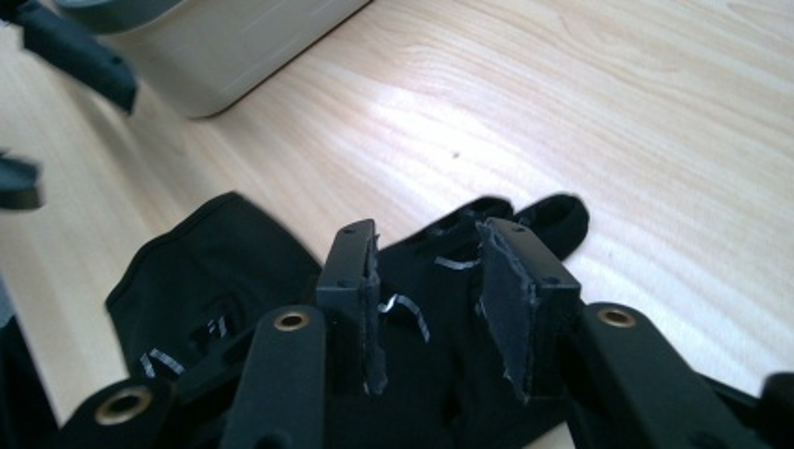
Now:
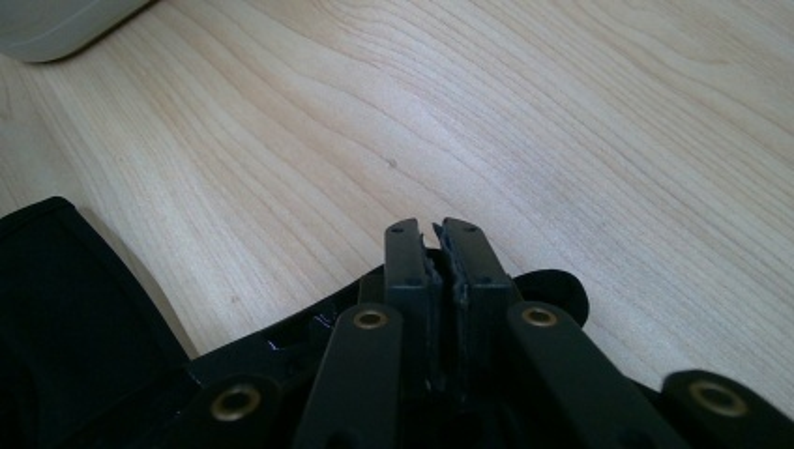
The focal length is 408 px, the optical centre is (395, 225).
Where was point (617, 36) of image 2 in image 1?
[599, 61]
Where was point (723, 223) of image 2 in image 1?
[692, 168]
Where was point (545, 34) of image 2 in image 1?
[550, 65]
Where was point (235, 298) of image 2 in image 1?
hidden
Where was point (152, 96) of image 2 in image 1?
[282, 130]
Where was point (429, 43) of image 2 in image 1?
[471, 78]
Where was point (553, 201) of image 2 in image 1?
[571, 166]
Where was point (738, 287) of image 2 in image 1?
[709, 206]
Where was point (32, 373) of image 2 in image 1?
[232, 300]
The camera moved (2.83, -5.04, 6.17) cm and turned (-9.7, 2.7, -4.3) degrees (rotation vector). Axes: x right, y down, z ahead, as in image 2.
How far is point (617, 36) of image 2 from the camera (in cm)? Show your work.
Match in image 1: (599, 61)
Lens distortion: small
With the camera's turn undone = (599, 61) rotated by (9.7, -2.7, 4.3) degrees = (606, -4)
Disparity in y = -4 − 36 = -40 px
Pixels from centre = -4 − 225 = -229 px
Depth = (focal length × move down − pixels from centre × move ahead) / disparity = (408 × (-5.04) − (-229) × 6.17) / (-40) = (-2056.32 − (-1412.93)) / (-40) = -643.39 / (-40) = 16.1 cm
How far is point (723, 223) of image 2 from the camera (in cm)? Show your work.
Match in image 1: (692, 168)
Lens distortion: small
With the camera's turn undone = (692, 168) rotated by (9.7, -2.7, 4.3) degrees = (679, 121)
Disparity in y = 121 − 223 = -102 px
Pixels from centre = 121 − 225 = -104 px
Depth = (focal length × move down − pixels from centre × move ahead) / disparity = (408 × (-5.04) − (-104) × 6.17) / (-102) = (-2056.32 − (-641.68)) / (-102) = -1414.64 / (-102) = 13.9 cm
